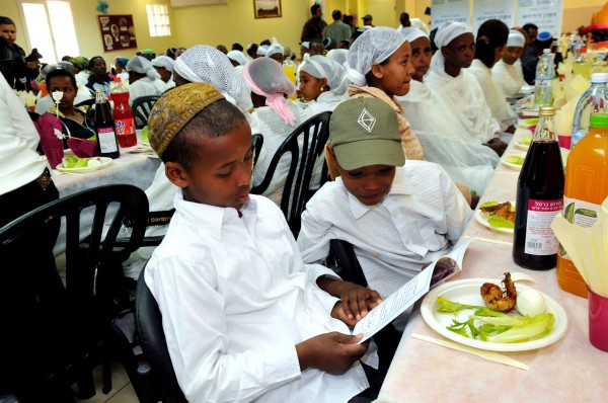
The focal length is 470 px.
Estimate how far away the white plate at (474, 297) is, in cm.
89.2
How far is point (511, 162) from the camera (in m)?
1.95
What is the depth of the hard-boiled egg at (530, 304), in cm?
86.3
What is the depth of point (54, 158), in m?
2.54
